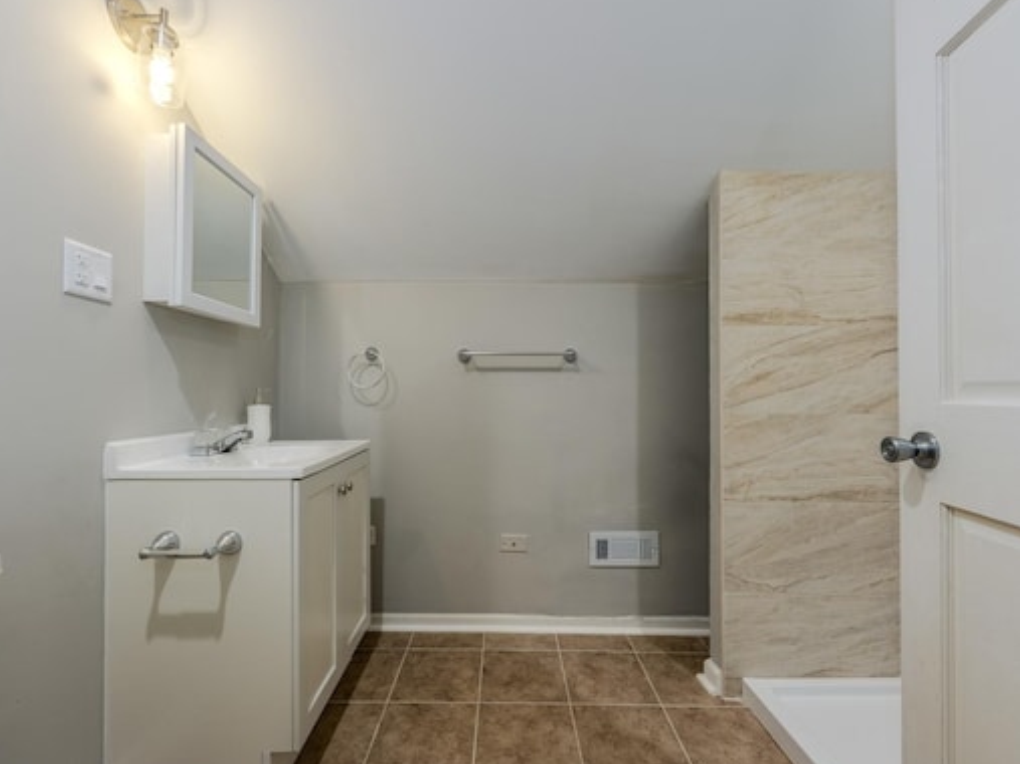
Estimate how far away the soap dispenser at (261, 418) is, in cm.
173.4
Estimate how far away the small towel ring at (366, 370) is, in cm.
213.3
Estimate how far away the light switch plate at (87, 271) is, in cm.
111.6
